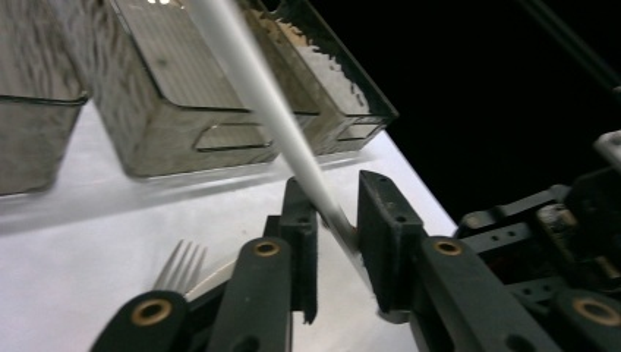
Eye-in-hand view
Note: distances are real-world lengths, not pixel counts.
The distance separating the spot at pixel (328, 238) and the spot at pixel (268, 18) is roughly 10.2 inches.
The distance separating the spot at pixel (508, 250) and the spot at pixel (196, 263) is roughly 7.6 inches.
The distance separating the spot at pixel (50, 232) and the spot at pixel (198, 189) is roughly 3.9 inches.
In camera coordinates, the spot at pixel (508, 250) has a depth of 6.7 inches.
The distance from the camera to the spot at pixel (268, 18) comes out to 14.5 inches.
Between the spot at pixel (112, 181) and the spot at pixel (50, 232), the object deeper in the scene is the spot at pixel (112, 181).
